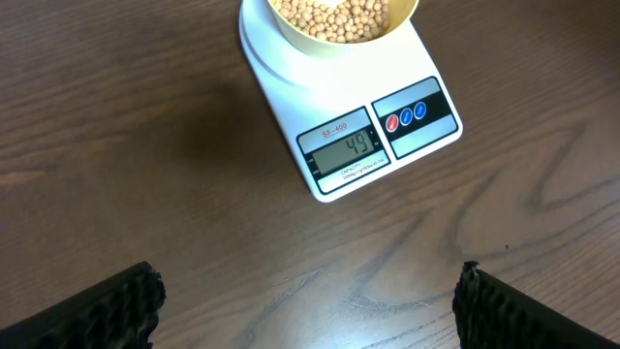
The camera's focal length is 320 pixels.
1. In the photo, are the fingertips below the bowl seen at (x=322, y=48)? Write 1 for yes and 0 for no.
1.
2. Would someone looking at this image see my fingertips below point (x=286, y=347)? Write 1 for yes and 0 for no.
0.
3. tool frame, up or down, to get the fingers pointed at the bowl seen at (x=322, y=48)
For pointing at the bowl seen at (x=322, y=48), the required vertical shift in gripper coordinates is up.
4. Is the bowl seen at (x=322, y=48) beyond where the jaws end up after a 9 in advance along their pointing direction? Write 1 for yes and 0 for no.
0
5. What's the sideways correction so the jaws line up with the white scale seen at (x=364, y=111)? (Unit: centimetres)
For the white scale seen at (x=364, y=111): 4.5 cm to the right.
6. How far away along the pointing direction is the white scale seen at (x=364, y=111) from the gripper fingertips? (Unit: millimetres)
About 199 mm.
